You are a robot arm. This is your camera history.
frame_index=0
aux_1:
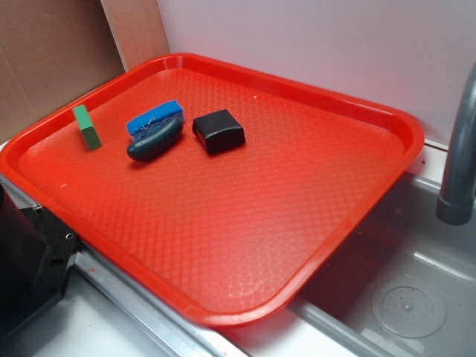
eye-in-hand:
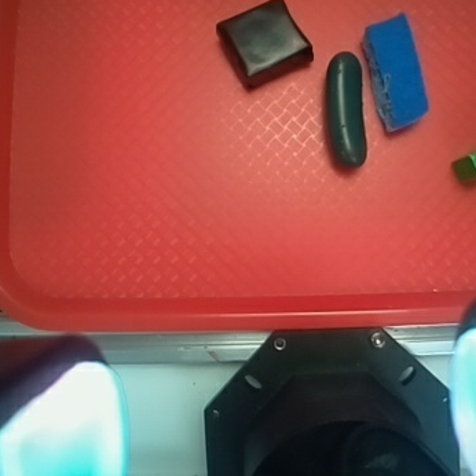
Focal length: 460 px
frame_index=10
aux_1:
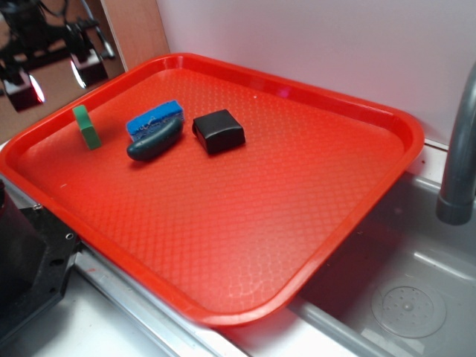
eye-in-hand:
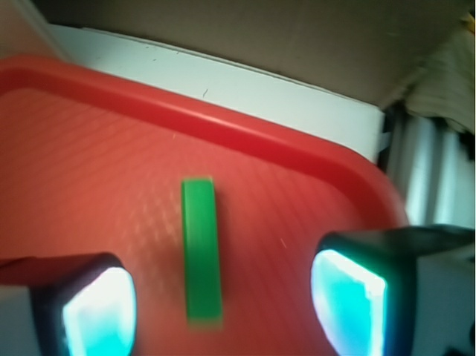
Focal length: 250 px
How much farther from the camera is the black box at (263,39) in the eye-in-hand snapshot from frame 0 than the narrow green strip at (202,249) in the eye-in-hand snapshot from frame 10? 18.6 centimetres
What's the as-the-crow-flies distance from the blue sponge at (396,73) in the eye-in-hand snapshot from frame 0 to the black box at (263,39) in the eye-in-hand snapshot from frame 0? 8.8 centimetres
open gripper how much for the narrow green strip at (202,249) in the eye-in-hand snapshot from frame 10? 1.4 centimetres
